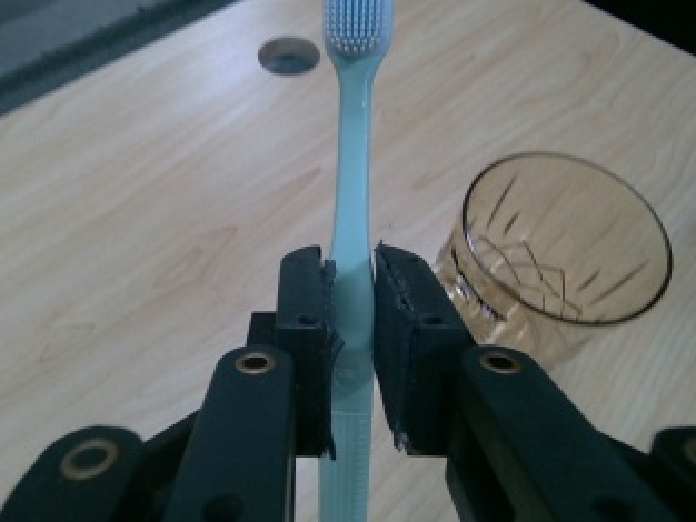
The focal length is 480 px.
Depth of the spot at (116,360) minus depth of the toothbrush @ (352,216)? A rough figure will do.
149 mm farther.

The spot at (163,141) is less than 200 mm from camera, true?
no

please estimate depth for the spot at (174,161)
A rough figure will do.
Looks like 319 mm.

